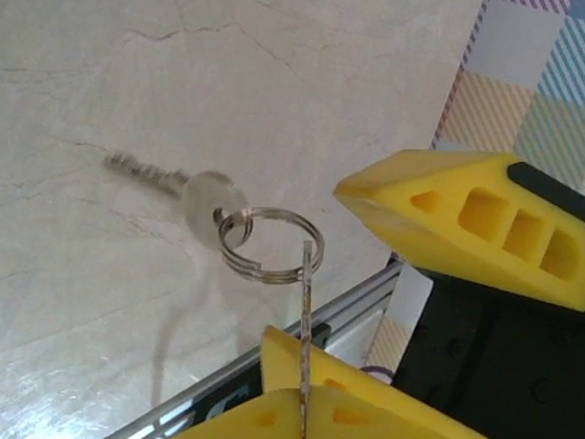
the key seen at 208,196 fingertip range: 23.2 cm
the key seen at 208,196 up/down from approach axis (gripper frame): down by 5.9 cm
